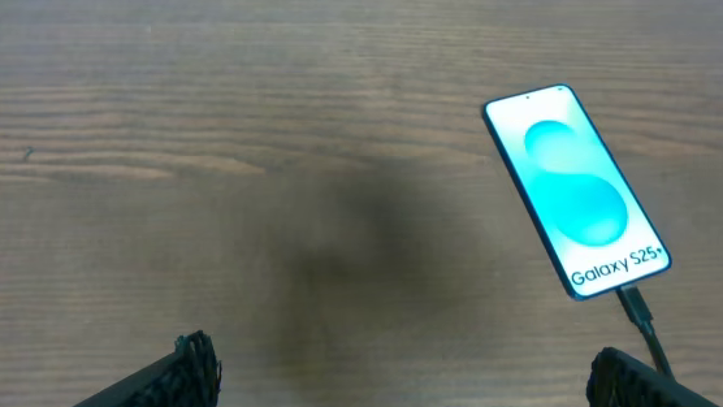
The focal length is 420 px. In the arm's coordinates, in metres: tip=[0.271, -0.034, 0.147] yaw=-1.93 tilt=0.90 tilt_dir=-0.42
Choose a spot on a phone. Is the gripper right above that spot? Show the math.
Phone: at (601, 238)
Where the gripper would land: (379, 402)
Gap right in the image: about 0.145 m
Gap up in the image: about 0.104 m
Image right, in the arm's axes = (cos(yaw), sin(yaw)) = (cos(-1.93), sin(-1.93)) = (-0.352, -0.936)
Image up, in the arm's axes = (-sin(yaw), cos(yaw)) = (0.936, -0.352)
Move = gap right * image right + gap up * image up = 0.145 * (-0.352, -0.936) + 0.104 * (0.936, -0.352) = (0.046, -0.172) m
New position = tip + move = (0.271, -0.034) + (0.046, -0.172) = (0.317, -0.206) m
Length of the move = sqrt(0.046^2 + (-0.172)^2) = 0.178 m
Lined up (within 0.02 m)? 0.178 >= 0.02, so no
